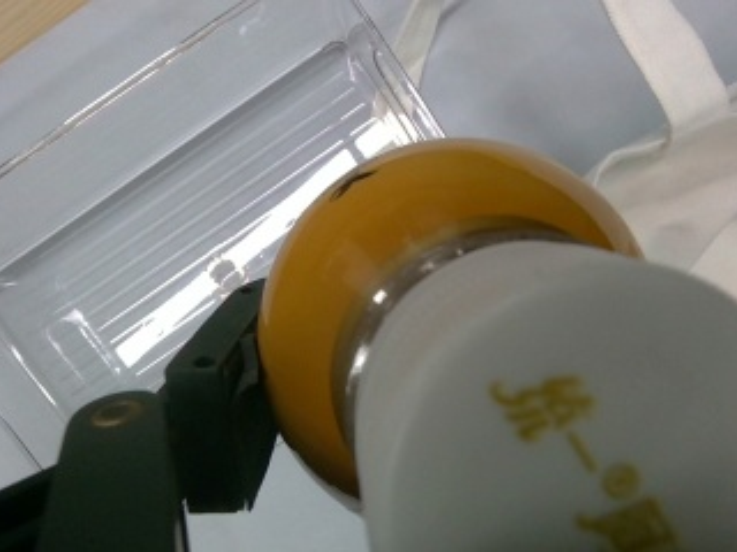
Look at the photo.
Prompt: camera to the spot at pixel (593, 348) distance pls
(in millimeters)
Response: 53

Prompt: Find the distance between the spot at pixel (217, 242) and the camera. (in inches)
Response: 11.2

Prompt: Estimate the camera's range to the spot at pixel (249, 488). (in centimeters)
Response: 9.1

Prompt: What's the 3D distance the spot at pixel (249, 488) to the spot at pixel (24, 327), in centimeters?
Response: 26.8

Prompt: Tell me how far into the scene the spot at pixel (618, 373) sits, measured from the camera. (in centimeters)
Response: 5.3

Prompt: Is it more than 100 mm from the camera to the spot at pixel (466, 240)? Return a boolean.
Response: False

